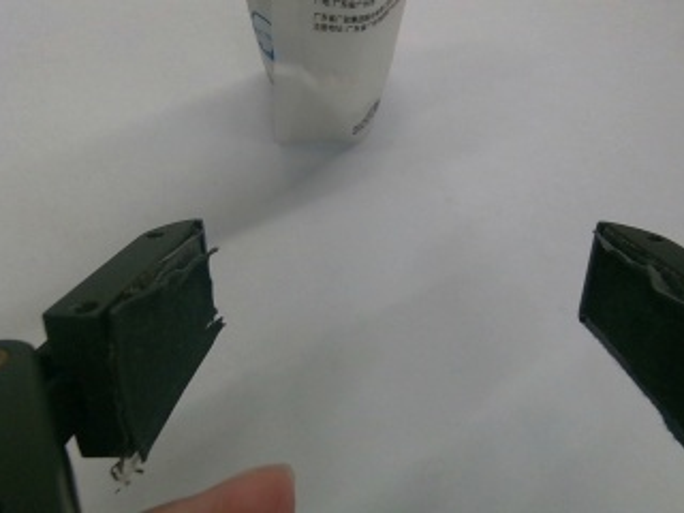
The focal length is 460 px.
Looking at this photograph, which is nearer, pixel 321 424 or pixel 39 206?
pixel 321 424

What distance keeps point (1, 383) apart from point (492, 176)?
6.77 inches

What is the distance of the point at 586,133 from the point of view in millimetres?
209

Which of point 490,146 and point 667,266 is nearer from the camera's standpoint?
point 667,266

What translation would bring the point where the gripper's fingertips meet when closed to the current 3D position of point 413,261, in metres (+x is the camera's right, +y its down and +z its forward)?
(0.009, -0.004, 0.049)

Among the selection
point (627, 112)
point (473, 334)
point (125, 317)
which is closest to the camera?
point (125, 317)

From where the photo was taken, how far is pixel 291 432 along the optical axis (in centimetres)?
12.6

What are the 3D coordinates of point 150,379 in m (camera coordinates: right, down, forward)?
(-0.031, 0.020, 0.077)

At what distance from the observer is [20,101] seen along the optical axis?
17.9 cm

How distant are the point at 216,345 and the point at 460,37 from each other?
0.653 ft

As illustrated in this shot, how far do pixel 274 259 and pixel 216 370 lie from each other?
0.04m

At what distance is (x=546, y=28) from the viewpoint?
0.25 meters

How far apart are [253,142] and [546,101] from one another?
0.14 m

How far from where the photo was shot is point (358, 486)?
0.12 meters

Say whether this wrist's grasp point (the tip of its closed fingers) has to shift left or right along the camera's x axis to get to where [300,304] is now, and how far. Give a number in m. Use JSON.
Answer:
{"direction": "left", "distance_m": 0.029}

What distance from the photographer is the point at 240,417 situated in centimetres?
12.7

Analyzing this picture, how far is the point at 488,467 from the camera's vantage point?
0.13 m

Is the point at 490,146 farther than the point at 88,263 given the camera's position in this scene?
Yes

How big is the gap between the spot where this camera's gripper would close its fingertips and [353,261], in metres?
0.05

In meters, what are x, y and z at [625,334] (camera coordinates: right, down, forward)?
(0.053, 0.015, 0.084)

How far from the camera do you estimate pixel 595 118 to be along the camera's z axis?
216 mm

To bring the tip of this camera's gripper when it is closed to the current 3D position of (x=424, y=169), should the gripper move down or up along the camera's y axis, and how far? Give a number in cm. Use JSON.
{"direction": "up", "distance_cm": 4.1}

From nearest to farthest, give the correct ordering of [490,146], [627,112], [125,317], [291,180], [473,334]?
[125,317] < [473,334] < [291,180] < [490,146] < [627,112]

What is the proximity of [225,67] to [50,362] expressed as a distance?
6.57 inches

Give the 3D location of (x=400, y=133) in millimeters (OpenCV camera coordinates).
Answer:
(25, -52, 194)

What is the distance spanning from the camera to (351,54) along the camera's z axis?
0.15m

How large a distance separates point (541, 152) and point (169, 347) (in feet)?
0.58
